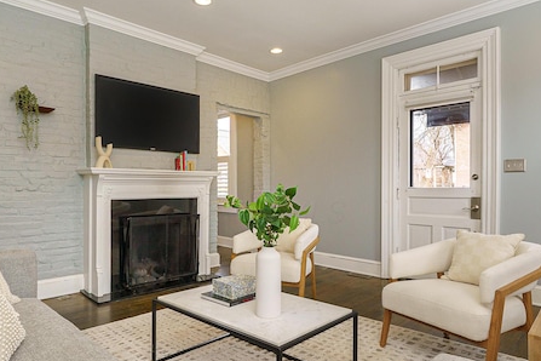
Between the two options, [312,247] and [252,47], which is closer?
[312,247]

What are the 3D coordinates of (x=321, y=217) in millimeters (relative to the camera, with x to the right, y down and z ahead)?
(679, 504, 4993)

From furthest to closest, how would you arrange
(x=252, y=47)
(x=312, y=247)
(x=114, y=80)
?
(x=252, y=47) > (x=114, y=80) > (x=312, y=247)

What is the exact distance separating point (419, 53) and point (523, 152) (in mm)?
1464

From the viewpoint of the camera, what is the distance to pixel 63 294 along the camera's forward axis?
354cm

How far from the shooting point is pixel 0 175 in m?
3.27

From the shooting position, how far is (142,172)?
380 cm

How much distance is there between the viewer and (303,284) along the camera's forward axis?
3.12 m

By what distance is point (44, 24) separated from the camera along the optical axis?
3593 mm

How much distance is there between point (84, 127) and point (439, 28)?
3755mm

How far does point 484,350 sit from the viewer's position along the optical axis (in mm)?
2400

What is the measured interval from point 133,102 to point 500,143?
143 inches

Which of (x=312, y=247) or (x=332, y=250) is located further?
(x=332, y=250)

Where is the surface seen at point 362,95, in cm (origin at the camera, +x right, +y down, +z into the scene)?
(111, -101, 463)

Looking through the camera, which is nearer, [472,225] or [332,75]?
[472,225]

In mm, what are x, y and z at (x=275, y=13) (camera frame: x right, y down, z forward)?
(47, -1620, 3833)

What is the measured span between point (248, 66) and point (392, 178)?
8.27ft

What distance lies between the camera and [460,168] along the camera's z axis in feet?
12.7

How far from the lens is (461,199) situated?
3806mm

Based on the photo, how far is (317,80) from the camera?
5107 millimetres

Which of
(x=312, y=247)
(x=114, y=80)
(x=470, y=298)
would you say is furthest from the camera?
(x=114, y=80)

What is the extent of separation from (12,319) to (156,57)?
3.49m

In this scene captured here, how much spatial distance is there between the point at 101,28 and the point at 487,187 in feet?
13.4
